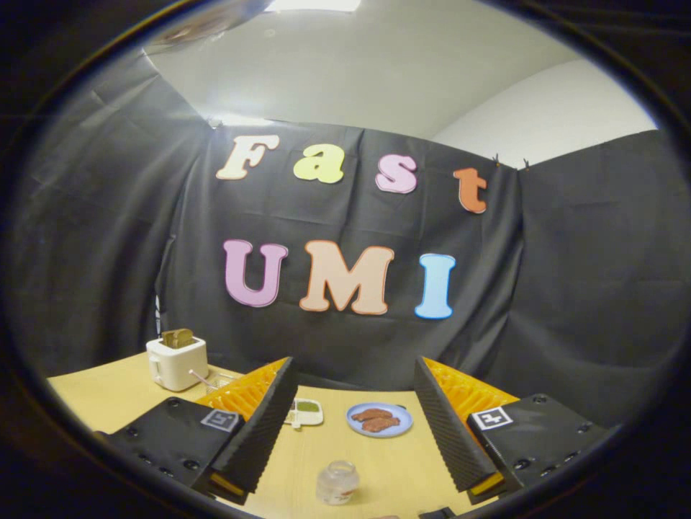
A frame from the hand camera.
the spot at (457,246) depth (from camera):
922 mm.
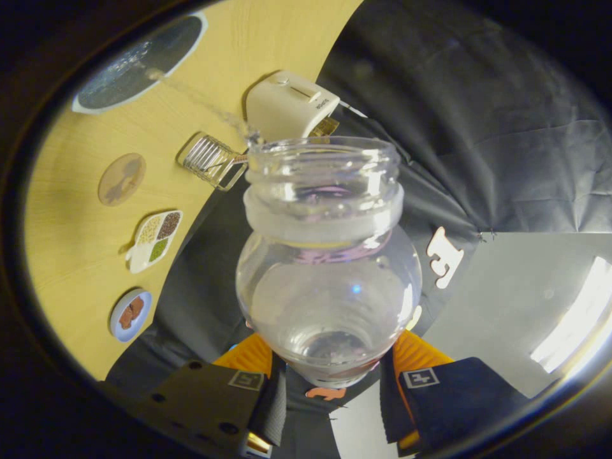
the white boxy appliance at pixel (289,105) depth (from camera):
314 mm.
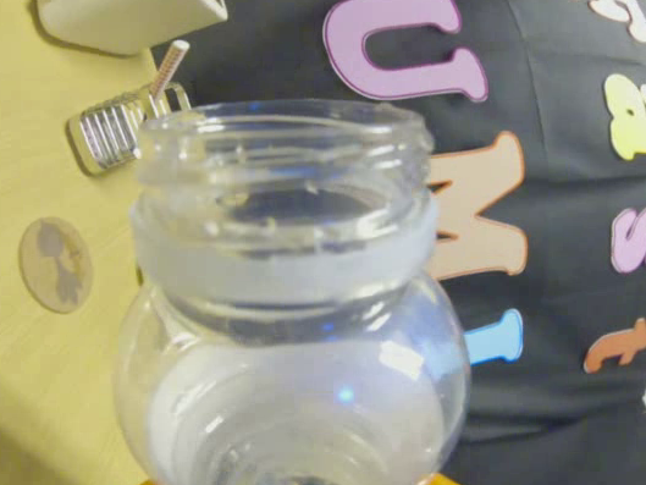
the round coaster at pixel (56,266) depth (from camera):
279 mm.
